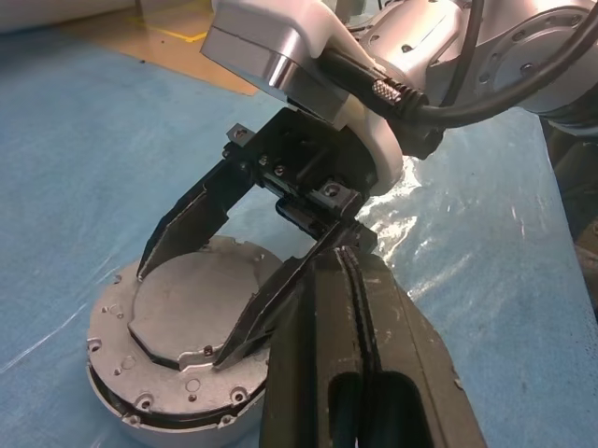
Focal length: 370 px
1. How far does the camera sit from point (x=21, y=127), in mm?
324 mm
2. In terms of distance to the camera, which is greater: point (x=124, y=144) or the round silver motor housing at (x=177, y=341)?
Point (x=124, y=144)
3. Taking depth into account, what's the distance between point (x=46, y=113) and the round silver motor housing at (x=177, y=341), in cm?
31.9 cm
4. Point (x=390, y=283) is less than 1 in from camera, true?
No
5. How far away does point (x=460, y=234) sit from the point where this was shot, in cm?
29.3 cm
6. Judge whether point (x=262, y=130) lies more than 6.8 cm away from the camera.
Yes
